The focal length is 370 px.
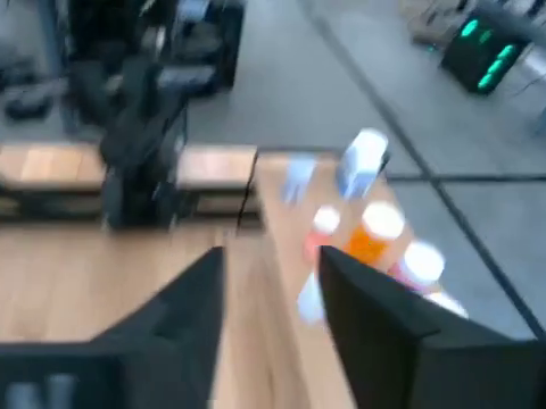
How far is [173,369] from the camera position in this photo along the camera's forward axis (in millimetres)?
51

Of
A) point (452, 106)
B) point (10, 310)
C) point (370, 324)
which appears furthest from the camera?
point (452, 106)

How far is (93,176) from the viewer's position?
0.649m

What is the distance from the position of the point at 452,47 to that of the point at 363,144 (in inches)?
127.22

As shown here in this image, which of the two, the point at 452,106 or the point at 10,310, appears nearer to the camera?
the point at 10,310

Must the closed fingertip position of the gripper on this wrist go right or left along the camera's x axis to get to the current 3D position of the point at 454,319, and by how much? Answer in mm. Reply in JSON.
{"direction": "right", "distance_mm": 31}

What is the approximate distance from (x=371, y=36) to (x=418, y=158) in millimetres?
1689

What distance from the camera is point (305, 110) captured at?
2.349 metres

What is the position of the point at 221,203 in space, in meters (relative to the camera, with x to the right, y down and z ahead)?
(-0.095, -0.001, 0.657)

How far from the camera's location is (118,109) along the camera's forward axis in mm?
287

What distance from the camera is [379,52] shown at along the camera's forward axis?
3175 millimetres

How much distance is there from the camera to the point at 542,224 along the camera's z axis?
2042 millimetres

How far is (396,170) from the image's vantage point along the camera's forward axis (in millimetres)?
2122

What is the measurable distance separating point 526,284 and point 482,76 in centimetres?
188.4

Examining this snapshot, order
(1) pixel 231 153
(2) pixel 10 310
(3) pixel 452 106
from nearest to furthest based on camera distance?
(2) pixel 10 310
(1) pixel 231 153
(3) pixel 452 106

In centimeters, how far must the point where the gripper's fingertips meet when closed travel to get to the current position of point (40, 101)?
27.7

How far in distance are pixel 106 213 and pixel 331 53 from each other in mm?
2811

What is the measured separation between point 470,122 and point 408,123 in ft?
1.702

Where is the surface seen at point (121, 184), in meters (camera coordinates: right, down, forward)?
(-0.260, -0.034, 0.605)

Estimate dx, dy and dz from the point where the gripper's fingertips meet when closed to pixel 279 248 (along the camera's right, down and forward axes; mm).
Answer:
(6, 35, 333)

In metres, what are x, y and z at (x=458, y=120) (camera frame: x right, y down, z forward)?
(1.291, -0.586, 2.660)

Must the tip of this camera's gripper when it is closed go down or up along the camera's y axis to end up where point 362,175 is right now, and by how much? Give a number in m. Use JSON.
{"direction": "up", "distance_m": 0.055}

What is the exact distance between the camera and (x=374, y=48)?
3.232 meters

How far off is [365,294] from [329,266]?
0.071ft

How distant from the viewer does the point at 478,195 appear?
6.921 feet

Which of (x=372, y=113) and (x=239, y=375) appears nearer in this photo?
(x=239, y=375)

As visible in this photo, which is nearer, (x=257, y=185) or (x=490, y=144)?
(x=257, y=185)
